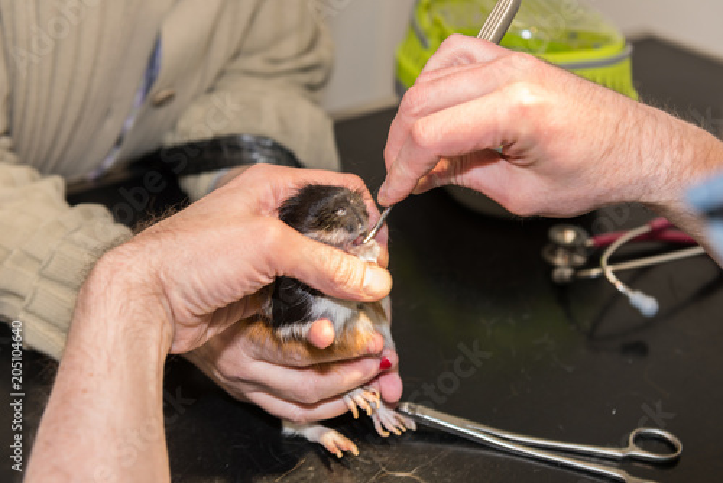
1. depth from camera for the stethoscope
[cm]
68.6cm
